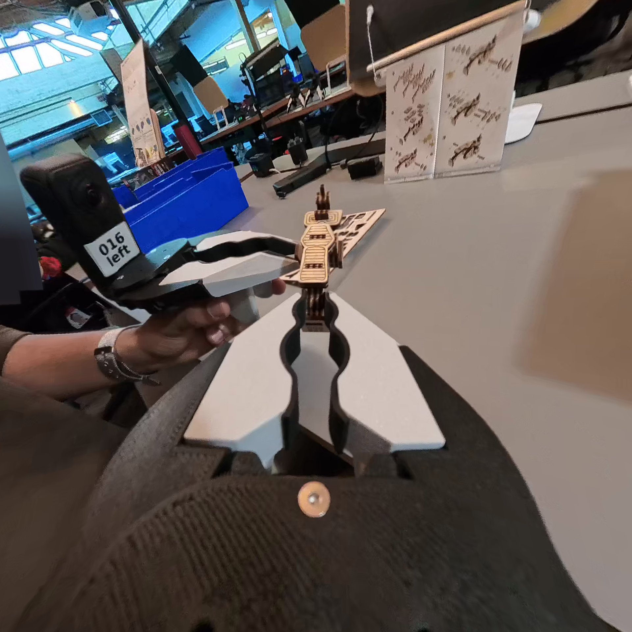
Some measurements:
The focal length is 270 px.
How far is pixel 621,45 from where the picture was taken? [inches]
around 90.6 inches
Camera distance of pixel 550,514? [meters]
around 0.130 meters
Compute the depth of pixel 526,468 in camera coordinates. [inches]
around 5.7 inches
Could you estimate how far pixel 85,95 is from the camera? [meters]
around 4.611 meters
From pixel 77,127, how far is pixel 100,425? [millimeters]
around 6863 millimeters
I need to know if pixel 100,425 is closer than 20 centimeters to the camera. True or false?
false
